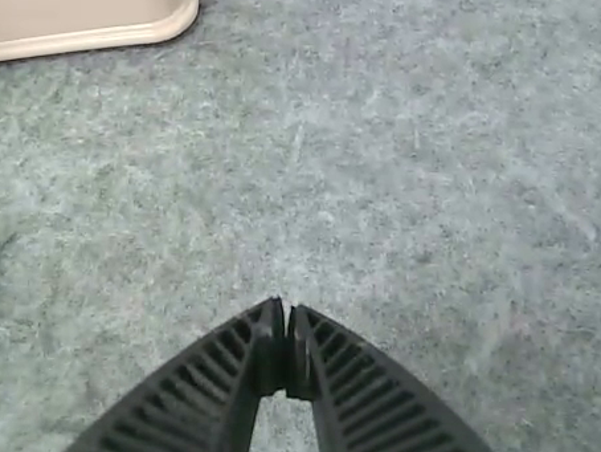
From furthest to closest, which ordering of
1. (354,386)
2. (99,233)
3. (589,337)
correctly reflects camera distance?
(99,233)
(589,337)
(354,386)

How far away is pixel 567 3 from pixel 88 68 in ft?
0.63

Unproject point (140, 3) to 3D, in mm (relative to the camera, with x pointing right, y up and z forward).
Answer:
(-64, 90, 243)

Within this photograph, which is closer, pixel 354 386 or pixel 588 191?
pixel 354 386

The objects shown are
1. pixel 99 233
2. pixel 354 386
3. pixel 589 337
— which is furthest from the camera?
pixel 99 233

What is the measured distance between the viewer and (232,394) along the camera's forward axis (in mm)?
100

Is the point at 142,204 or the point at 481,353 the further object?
the point at 142,204

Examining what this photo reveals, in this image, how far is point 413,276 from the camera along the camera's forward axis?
0.18 m

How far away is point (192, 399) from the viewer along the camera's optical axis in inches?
3.86

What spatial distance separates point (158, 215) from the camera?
209 millimetres

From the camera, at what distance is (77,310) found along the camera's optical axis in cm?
19.7

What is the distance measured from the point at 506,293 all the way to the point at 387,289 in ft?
0.12

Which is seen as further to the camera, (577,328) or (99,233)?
(99,233)

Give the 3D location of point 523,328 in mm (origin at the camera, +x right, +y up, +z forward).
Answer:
(65, -30, 171)

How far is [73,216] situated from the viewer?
21.4cm

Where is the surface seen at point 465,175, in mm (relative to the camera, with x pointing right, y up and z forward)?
(55, 17, 197)

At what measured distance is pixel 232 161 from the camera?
0.21 metres

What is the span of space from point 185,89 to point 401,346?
0.426 feet

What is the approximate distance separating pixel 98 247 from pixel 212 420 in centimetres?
12.7

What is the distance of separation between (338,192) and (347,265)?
0.03 m

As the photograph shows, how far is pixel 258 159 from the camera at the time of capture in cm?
21.3

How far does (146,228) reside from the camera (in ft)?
0.68

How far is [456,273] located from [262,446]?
0.08 metres
